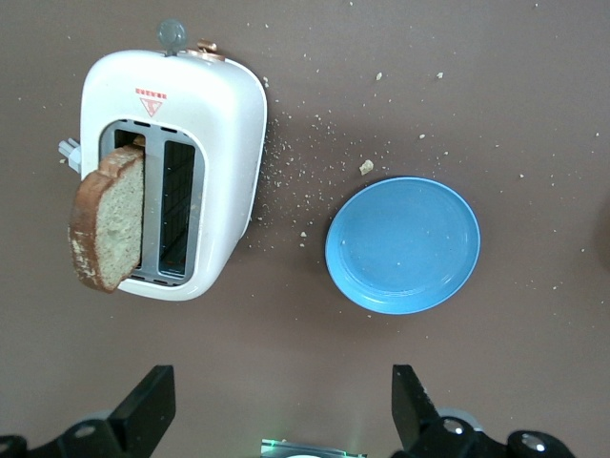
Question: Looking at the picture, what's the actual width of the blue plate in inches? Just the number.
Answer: 7.8

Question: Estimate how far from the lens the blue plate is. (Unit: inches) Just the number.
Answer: 19.4

